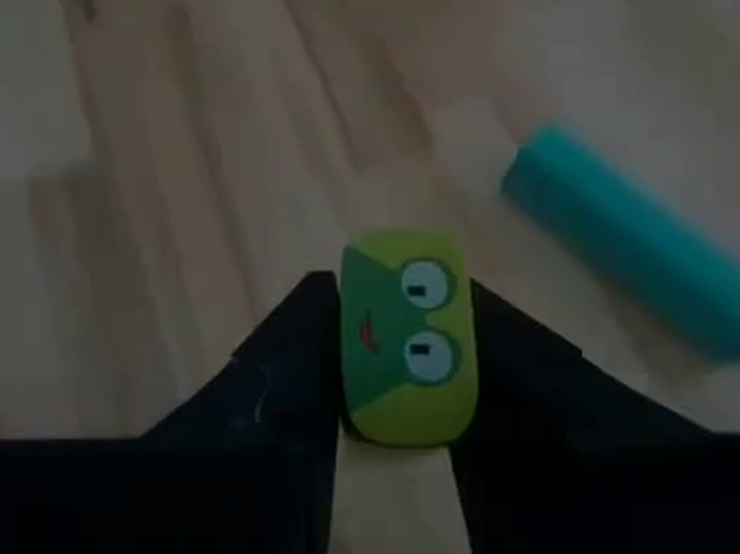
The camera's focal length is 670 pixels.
Out of the teal block located at 648,245 and the yellow-green block located at 406,308, closest to the camera is the yellow-green block.
Judging from the image, the yellow-green block located at 406,308 is about 2.6 centimetres long.
The estimated width of the yellow-green block located at 406,308 is 1.5 centimetres.
